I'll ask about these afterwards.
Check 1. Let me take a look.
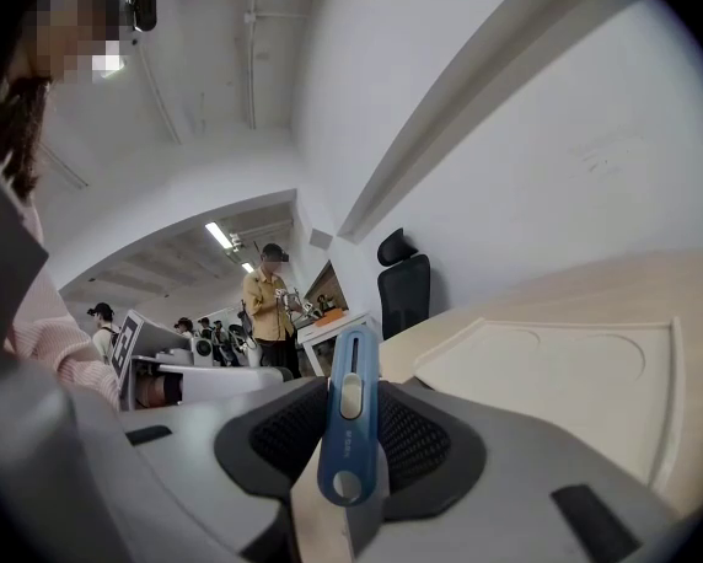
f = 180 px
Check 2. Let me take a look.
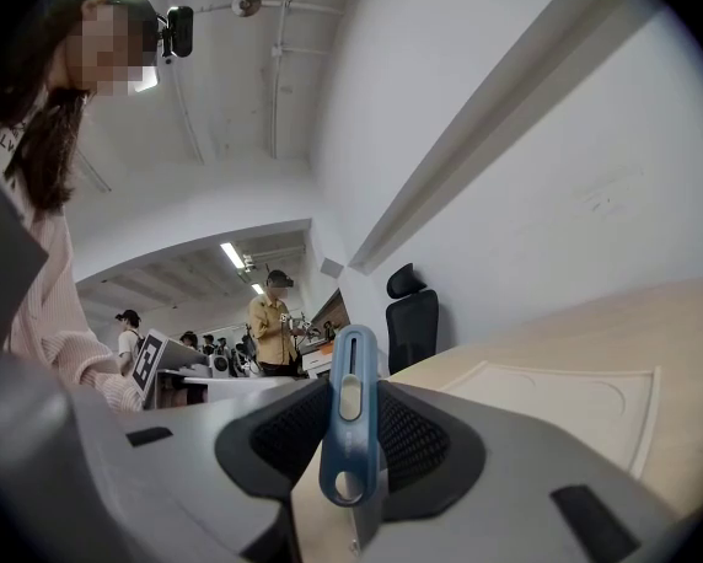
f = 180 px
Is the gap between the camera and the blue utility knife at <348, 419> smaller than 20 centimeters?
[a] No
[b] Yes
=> b
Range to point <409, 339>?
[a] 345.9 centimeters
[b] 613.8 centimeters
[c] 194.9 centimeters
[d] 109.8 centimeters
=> d
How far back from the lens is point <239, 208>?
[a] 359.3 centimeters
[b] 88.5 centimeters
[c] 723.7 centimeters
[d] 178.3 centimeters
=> d
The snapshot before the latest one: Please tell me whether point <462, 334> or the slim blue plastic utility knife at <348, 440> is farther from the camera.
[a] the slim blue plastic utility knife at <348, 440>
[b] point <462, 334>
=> b
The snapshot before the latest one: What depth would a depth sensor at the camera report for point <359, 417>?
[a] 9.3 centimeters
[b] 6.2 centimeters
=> a
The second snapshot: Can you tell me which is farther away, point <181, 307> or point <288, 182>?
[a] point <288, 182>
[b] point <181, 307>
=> b
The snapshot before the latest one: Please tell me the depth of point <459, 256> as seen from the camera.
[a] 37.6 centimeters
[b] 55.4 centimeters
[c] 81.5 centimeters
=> c
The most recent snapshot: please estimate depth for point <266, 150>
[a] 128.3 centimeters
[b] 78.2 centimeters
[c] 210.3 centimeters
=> c
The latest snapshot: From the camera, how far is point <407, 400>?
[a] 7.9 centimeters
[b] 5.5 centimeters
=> a
